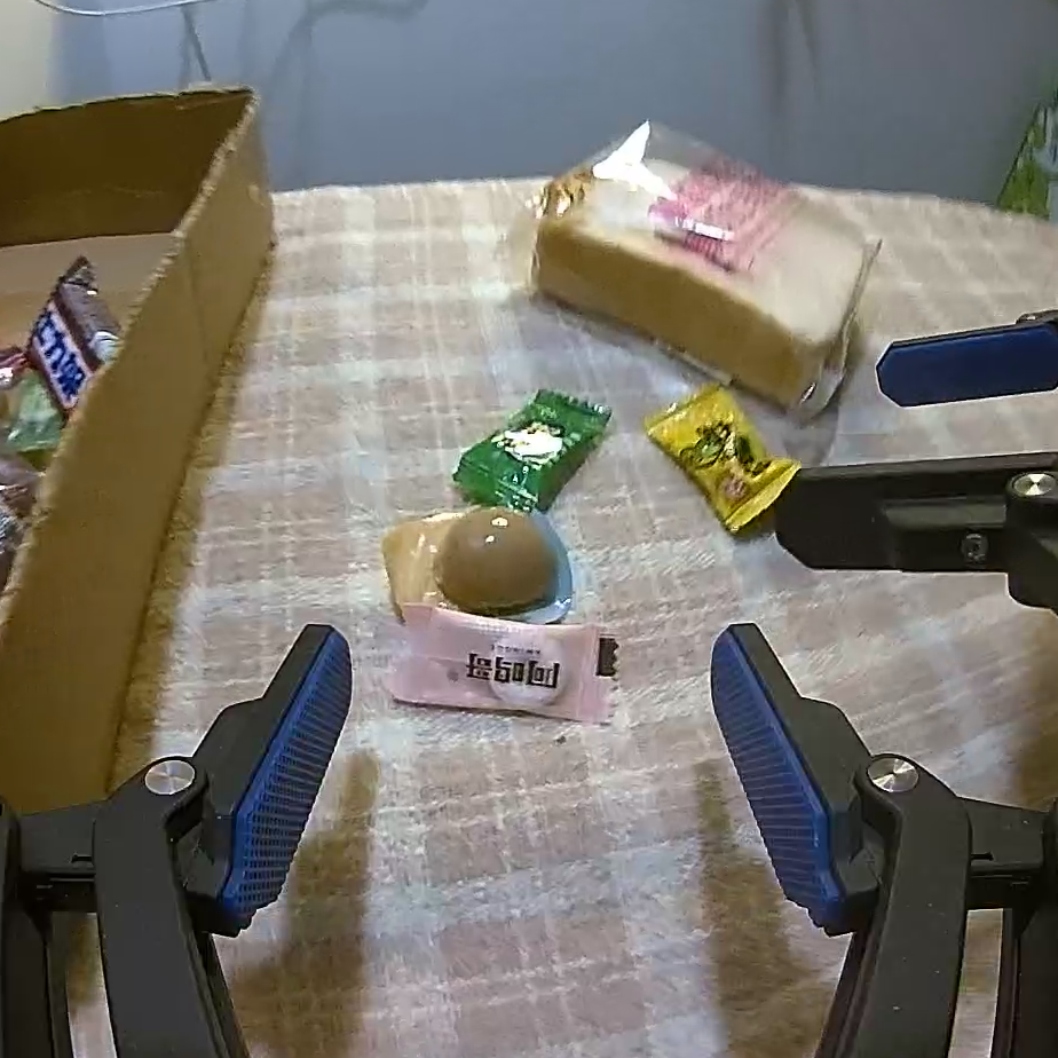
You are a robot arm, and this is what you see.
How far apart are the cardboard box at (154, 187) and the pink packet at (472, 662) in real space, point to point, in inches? The distance is about 9.0 in.
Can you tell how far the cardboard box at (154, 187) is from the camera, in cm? 24.3 cm.
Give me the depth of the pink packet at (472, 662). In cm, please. Somewhere near 14.9 cm.
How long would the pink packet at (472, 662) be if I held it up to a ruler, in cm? Roughly 4.8 cm at its longest.
